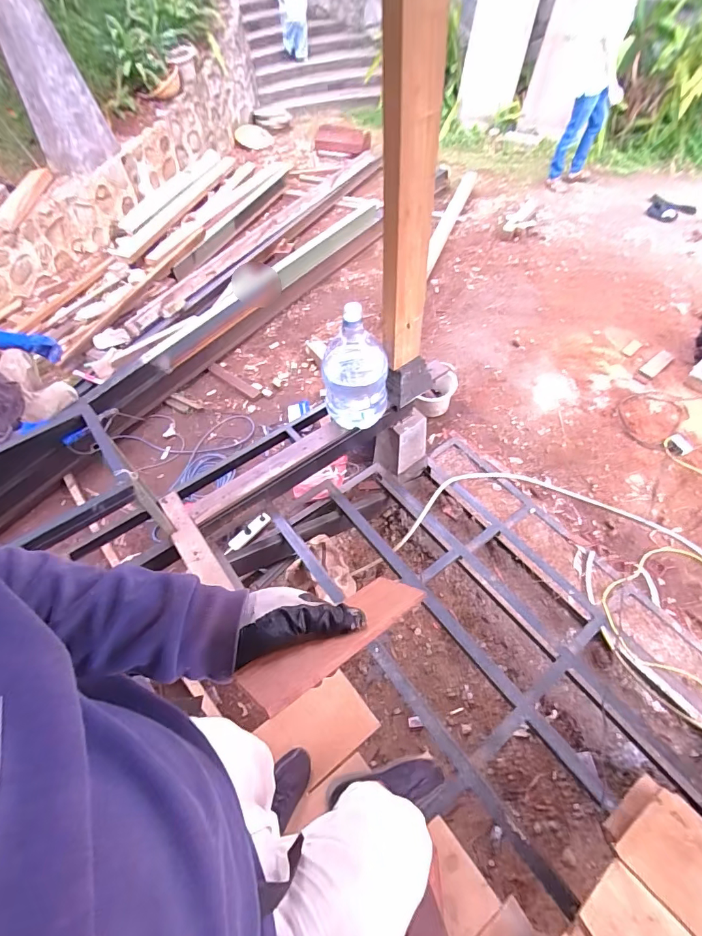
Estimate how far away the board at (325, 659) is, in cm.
37.8
